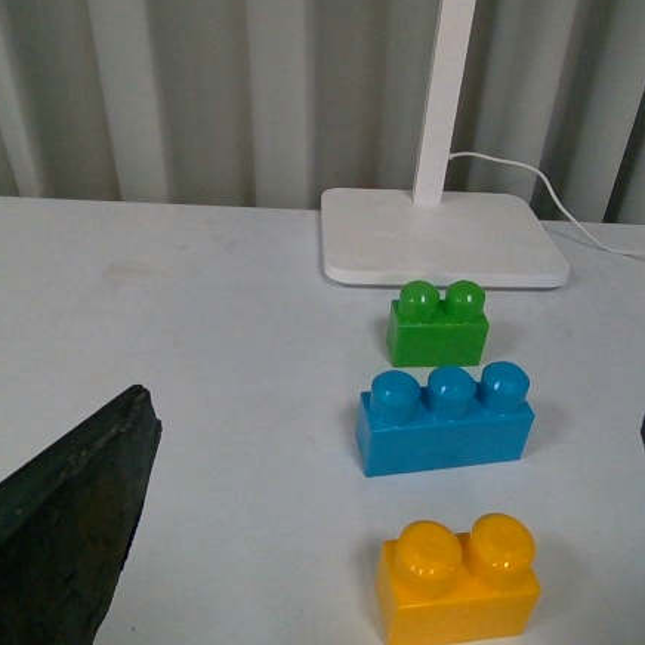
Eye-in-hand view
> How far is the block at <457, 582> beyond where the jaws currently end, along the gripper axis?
Roughly 0.071 metres ahead of the tips.
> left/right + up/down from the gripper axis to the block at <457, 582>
You'd move 0.039 metres right and 0.154 metres down.
